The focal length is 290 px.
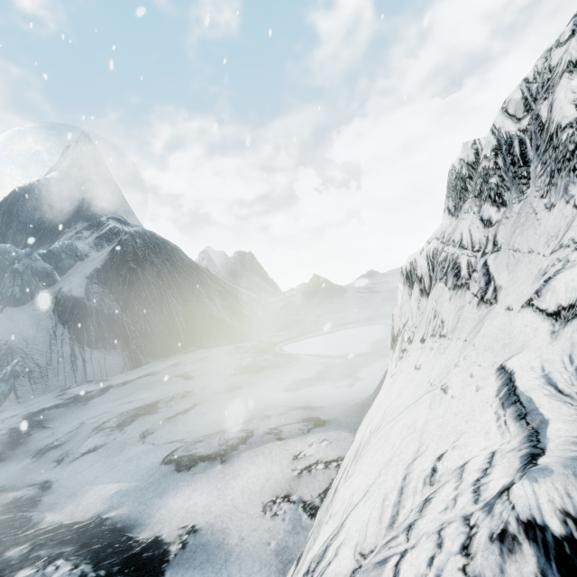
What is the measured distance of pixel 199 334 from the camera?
62.7 ft

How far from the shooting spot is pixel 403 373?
274cm

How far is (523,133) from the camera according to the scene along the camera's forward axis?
265 cm

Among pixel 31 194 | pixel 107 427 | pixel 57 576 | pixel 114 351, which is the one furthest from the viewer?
pixel 31 194

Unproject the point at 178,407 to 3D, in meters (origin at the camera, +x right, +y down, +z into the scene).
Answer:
(-2.87, 3.11, 7.56)

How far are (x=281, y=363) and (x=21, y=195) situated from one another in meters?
43.2

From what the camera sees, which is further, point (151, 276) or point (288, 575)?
point (151, 276)

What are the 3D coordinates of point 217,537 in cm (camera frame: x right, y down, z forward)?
(-69, 244, 282)

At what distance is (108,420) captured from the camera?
7.30m

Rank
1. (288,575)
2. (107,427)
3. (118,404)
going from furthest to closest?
(118,404), (107,427), (288,575)

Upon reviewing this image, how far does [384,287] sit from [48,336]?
26693mm

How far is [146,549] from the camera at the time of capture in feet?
9.27

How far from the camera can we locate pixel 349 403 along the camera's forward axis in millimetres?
5555

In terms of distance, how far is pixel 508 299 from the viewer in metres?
2.06

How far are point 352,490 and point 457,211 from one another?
2918 mm

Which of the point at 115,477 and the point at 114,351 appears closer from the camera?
the point at 115,477

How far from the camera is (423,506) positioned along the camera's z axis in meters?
1.28

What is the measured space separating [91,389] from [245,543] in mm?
11704

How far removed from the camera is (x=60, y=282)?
20031 millimetres

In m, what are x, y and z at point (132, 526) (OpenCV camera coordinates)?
(-1.80, 2.75, 3.33)

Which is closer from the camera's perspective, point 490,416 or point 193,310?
point 490,416

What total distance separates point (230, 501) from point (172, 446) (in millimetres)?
2450

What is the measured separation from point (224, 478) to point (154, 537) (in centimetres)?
101
